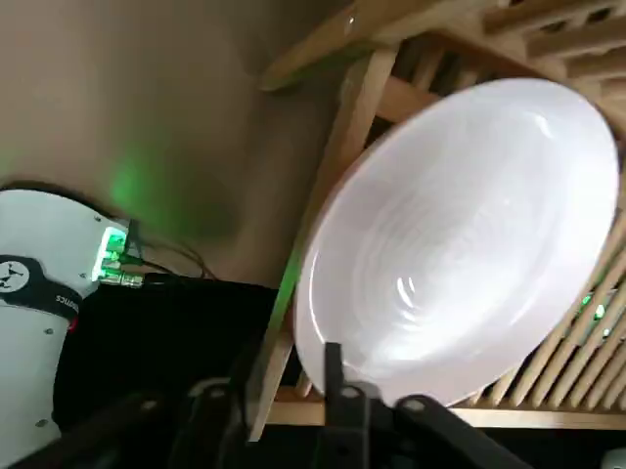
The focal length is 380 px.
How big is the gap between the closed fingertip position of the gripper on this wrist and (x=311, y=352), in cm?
2.6

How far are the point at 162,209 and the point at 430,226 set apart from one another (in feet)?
1.339

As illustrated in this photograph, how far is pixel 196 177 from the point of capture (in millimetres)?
449

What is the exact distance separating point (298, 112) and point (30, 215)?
36.2 centimetres

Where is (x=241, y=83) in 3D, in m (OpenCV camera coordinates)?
(-0.065, -0.138, 0.333)

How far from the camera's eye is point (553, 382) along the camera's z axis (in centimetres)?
28.9

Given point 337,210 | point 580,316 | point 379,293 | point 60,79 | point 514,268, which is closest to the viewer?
point 337,210

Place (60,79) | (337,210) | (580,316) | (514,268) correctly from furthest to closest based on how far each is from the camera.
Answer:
(60,79) → (580,316) → (514,268) → (337,210)

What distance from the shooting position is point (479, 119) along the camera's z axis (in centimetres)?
16.5

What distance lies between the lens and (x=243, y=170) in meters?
0.438

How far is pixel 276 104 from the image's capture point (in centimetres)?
35.2

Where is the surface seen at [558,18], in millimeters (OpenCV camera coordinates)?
(76, -69, 117)

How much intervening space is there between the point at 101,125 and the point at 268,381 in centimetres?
32.0

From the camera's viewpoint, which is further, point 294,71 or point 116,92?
point 116,92

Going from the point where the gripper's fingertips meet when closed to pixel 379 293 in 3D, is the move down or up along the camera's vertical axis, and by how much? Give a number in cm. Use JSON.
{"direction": "up", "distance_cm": 2.1}

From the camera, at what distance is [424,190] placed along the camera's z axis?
186mm

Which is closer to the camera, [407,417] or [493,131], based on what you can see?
[407,417]

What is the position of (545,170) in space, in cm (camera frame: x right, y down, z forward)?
(12.2, -3.7, 19.9)

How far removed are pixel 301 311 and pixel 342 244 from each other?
0.037m

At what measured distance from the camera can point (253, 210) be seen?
51.4cm

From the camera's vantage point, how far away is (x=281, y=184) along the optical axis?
0.460 meters

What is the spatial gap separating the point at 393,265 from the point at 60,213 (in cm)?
45.6

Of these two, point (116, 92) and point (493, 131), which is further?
point (116, 92)

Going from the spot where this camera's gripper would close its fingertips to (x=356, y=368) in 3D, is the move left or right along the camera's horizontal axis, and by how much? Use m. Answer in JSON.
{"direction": "right", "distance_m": 0.032}

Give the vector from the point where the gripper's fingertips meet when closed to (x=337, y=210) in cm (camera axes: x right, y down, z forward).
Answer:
(1.8, -6.3, 1.0)

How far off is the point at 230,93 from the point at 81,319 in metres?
0.375

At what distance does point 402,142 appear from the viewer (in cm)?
15.8
